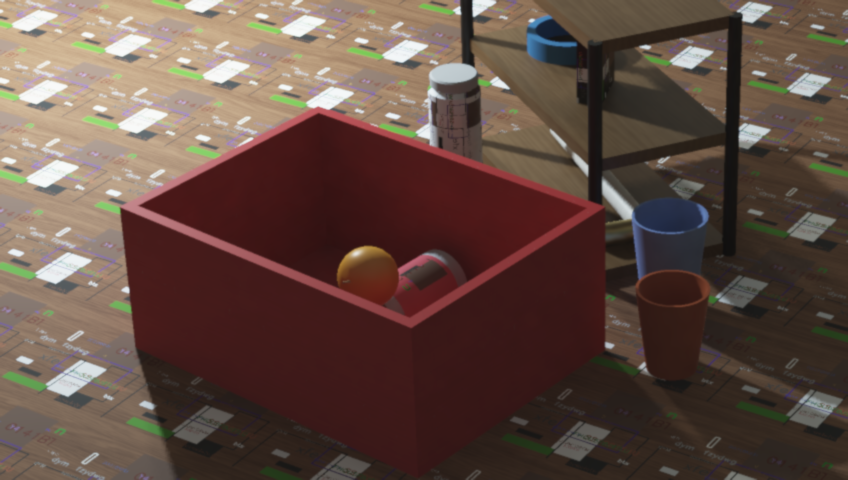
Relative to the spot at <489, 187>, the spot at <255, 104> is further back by 0.56 meters.
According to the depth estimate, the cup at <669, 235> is 2.47 meters from the camera.
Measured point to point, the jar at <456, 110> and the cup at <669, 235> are 0.37 meters apart.
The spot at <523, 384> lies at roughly 2.39 meters from the camera.
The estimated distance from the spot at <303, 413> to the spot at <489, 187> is 0.32 meters.
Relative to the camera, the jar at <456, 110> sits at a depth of 2.73 meters.
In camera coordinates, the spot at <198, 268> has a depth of 2.40 meters.
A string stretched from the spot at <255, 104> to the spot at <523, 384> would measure 0.80 meters.
